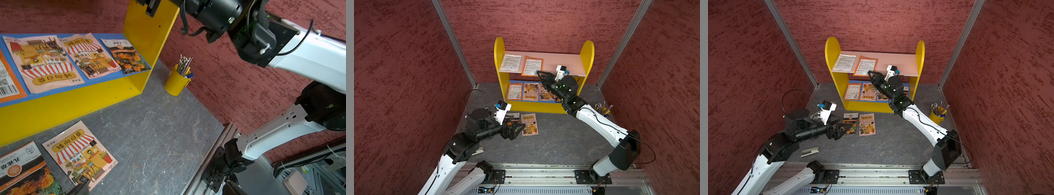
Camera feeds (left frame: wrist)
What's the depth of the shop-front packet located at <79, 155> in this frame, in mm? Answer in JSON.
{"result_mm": 396}
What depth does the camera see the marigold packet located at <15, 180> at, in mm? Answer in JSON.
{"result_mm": 313}
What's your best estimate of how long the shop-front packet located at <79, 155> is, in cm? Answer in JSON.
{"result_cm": 17.2}
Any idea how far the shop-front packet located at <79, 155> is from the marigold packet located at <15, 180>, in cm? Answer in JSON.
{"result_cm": 13.4}
